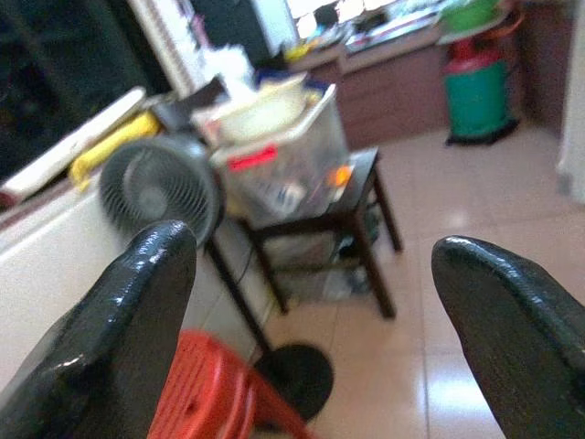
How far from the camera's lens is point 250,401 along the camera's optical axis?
0.609 meters

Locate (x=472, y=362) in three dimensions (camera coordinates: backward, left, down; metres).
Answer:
(-0.086, -0.041, 0.033)

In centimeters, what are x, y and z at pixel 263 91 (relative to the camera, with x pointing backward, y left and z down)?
(-105.9, 9.0, -36.4)

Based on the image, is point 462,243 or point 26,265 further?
point 26,265

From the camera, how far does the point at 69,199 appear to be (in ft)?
2.449

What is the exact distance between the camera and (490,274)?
7.6 cm

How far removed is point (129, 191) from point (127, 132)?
0.247m

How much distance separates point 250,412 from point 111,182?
49.2 centimetres

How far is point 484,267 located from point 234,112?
0.889m

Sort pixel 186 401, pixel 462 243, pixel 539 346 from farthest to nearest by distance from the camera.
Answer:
1. pixel 186 401
2. pixel 462 243
3. pixel 539 346

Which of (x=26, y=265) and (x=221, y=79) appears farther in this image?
(x=221, y=79)

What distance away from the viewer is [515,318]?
67 millimetres

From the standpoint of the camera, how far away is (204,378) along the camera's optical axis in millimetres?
579

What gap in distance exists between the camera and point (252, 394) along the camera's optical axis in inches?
24.63

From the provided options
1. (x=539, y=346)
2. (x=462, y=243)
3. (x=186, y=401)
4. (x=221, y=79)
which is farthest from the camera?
(x=221, y=79)

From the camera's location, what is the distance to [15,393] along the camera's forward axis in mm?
57

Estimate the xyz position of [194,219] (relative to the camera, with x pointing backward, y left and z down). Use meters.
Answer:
(-0.704, 0.191, 0.000)

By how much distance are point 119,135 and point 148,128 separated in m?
0.100

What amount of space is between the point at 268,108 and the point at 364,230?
0.400m

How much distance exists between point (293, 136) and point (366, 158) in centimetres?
39.4

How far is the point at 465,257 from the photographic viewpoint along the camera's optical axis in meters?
0.087

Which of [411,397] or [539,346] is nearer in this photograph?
[539,346]

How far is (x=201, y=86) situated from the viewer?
121.0 centimetres
